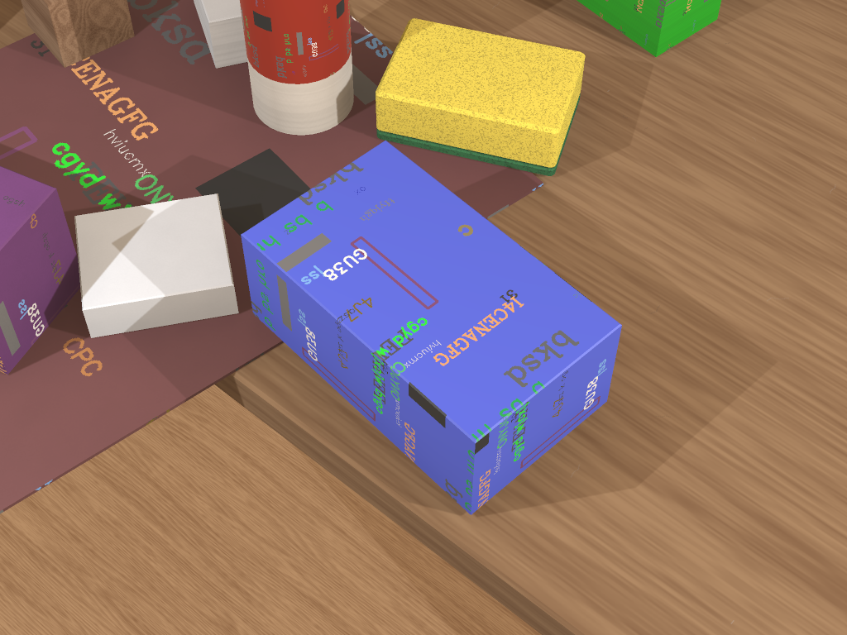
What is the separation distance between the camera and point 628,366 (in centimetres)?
69.9

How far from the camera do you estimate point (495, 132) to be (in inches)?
30.00

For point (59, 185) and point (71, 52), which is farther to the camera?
point (71, 52)

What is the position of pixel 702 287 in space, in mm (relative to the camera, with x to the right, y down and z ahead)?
(149, -16, 731)

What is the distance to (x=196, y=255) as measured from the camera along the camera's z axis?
0.708 m

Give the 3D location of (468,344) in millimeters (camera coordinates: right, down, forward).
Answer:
(21, 12, 625)

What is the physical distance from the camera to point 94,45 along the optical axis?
2.735 feet

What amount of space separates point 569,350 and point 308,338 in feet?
0.438

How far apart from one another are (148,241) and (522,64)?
0.773ft

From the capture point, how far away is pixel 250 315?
71.6 centimetres

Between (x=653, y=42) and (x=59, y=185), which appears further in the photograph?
(x=653, y=42)

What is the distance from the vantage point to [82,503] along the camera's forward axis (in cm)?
146.6

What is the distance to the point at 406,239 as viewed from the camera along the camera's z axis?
663 mm

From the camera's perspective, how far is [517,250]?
2.162 ft

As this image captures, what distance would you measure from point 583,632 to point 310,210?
0.788ft

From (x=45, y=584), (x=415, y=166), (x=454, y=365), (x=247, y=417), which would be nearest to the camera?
(x=454, y=365)

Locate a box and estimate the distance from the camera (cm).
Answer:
[431, 322], 63.2 cm

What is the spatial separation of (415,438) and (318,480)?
0.859m
